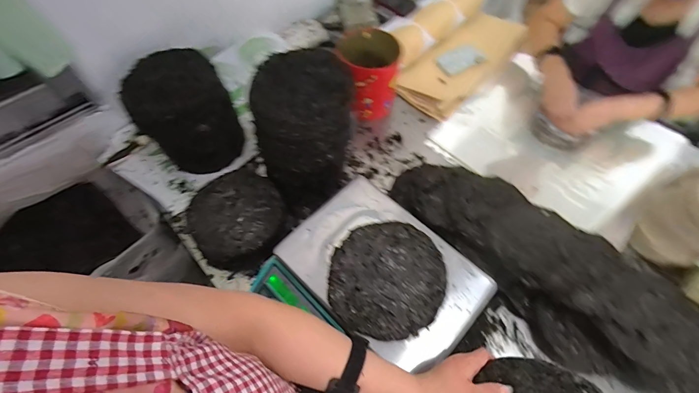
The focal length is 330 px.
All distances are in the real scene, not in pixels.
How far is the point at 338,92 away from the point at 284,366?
1.497 feet

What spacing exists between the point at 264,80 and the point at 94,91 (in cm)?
59.6

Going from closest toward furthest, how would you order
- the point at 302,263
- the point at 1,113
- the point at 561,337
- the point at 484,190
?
the point at 302,263
the point at 561,337
the point at 484,190
the point at 1,113

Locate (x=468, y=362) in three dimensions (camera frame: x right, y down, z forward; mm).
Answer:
(151, 210, 414)

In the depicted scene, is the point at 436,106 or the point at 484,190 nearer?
the point at 484,190

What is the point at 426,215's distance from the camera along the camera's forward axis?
2.461 ft

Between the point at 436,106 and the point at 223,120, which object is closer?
the point at 223,120

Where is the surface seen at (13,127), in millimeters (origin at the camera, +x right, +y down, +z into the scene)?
(-921, -190, 897)

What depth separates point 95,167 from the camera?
917 mm

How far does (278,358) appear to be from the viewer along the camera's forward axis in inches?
14.45

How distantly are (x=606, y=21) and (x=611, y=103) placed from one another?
0.728ft

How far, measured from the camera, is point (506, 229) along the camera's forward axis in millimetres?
703

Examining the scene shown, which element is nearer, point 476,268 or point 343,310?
point 343,310

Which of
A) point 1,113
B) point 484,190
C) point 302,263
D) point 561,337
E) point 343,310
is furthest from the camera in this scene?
point 1,113

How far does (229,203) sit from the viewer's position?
0.74 meters

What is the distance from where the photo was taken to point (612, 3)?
81.8 centimetres

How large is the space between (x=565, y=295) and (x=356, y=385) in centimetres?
48.4

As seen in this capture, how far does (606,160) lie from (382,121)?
2.390 feet

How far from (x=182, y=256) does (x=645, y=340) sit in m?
1.01

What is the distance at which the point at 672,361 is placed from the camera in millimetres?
595

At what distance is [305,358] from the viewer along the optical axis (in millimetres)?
375

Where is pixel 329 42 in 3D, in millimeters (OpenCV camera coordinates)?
(-67, -503, 1065)

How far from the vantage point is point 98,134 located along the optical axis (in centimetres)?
96.0
